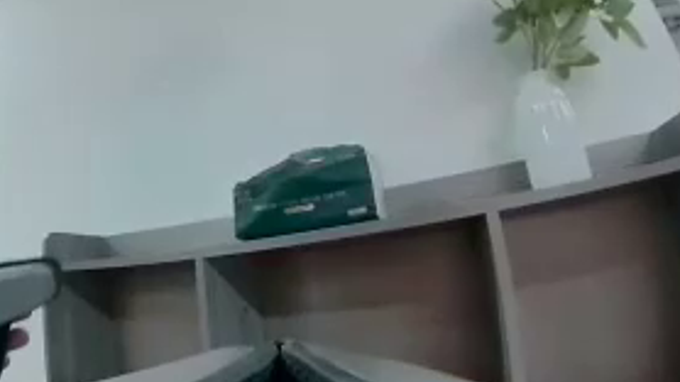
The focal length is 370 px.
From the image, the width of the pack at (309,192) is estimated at 88 mm.
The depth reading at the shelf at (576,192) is 292 mm.
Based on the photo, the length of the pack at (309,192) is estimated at 159 mm.
